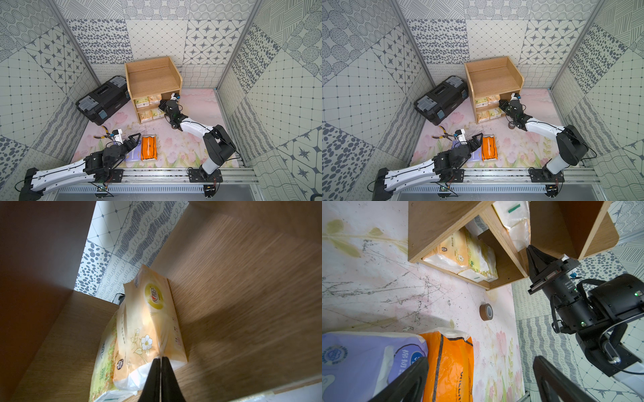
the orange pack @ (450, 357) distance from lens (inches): 7
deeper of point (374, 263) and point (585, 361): point (585, 361)
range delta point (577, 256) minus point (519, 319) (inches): -20
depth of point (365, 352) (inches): 4
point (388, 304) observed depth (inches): 7
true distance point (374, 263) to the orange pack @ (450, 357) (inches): 7
